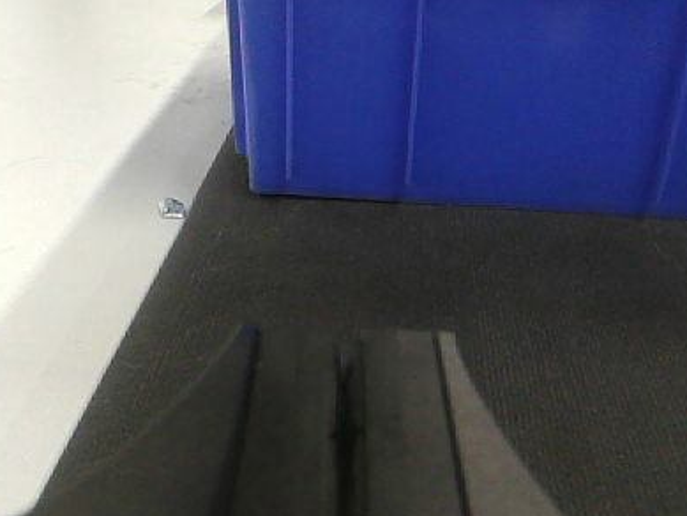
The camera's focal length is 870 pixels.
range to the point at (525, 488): 9 cm
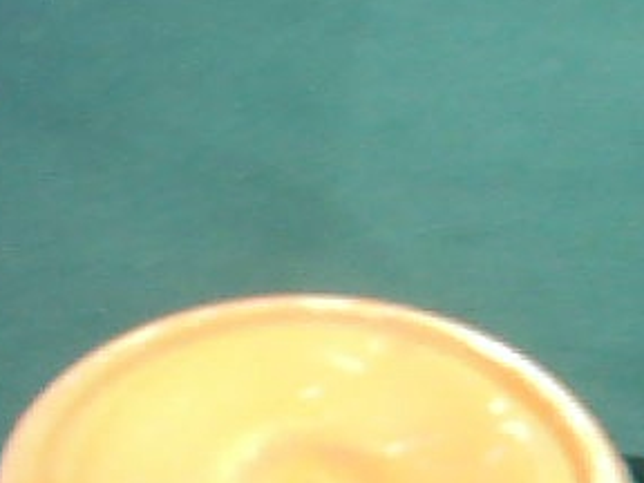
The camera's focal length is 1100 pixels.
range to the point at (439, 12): 65 cm
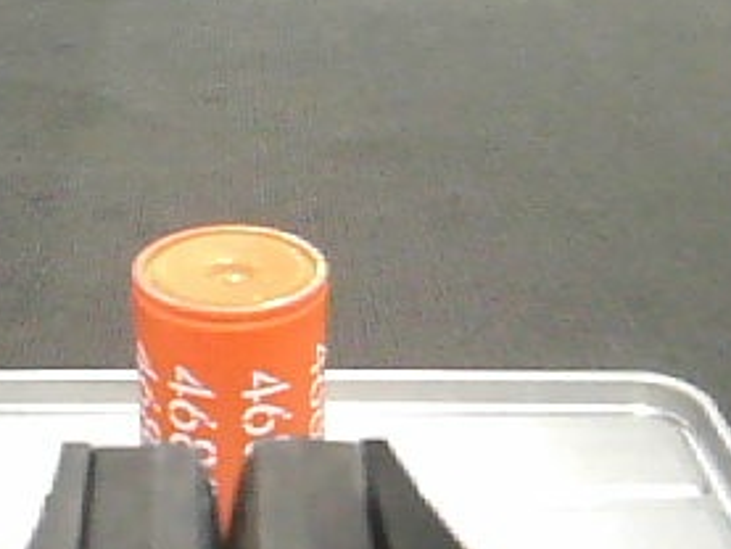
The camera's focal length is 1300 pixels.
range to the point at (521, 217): 53 cm
